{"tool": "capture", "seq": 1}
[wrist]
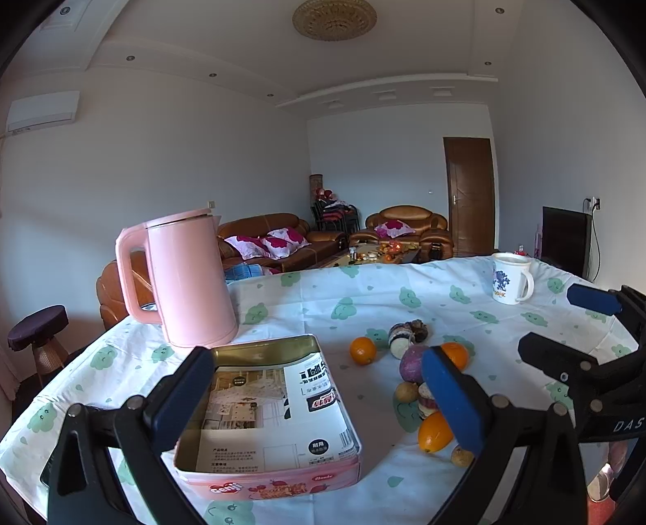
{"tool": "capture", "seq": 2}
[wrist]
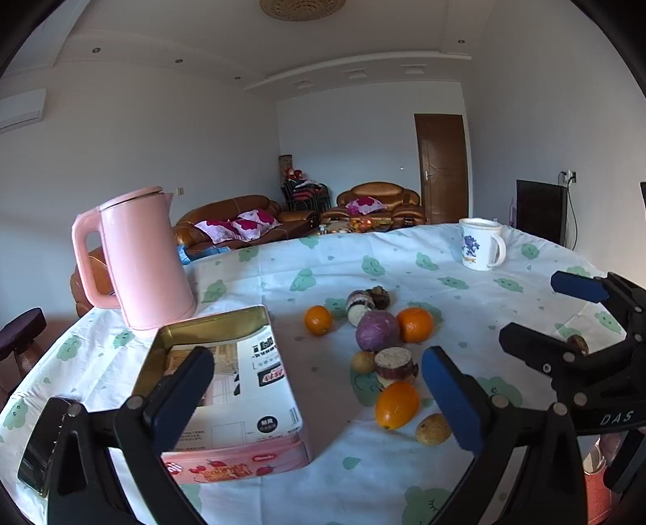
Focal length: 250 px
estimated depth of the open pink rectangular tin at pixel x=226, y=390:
22 cm
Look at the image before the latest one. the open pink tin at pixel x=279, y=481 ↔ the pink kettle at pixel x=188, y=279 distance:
31 cm
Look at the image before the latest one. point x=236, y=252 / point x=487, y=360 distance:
253 cm
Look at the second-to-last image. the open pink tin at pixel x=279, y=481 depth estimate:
13 cm
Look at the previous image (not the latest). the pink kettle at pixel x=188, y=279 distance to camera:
35 cm
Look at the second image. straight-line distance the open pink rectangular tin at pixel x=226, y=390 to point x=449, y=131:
474 cm
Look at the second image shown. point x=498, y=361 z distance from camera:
21 cm
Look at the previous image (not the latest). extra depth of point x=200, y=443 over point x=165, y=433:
13 cm
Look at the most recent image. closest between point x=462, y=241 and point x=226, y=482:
Point x=226, y=482
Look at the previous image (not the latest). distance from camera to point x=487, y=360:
28 cm
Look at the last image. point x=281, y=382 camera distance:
23 cm
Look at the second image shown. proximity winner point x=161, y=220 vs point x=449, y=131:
Point x=161, y=220
